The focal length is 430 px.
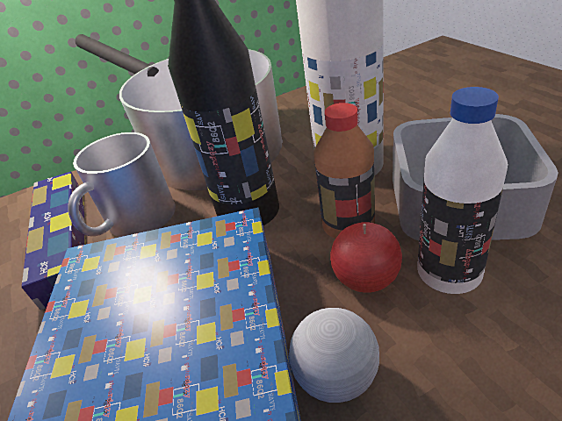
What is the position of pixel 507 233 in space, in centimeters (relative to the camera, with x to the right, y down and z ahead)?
(22.4, 2.3, 41.4)

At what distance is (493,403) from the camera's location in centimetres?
30.2

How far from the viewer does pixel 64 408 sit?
0.940 feet

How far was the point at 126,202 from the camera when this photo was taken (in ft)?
1.57

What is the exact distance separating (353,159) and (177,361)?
22.5cm

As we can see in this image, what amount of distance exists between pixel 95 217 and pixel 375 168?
36.0 cm

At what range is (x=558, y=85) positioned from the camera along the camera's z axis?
638 millimetres

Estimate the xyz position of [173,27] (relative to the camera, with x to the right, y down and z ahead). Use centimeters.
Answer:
(-9.3, -15.8, 37.4)

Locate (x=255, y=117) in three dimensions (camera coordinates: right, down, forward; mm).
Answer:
(-24, -92, 423)

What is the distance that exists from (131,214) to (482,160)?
368 mm

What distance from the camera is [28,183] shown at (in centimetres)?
86.4

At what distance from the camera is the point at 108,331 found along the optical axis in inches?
12.98

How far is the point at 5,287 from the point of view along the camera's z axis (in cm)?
47.9

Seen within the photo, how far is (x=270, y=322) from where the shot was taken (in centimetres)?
31.3

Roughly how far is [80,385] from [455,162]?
0.30 metres

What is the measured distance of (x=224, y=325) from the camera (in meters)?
0.32

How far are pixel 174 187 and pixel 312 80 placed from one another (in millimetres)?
237

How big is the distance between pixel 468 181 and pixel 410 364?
0.494 ft
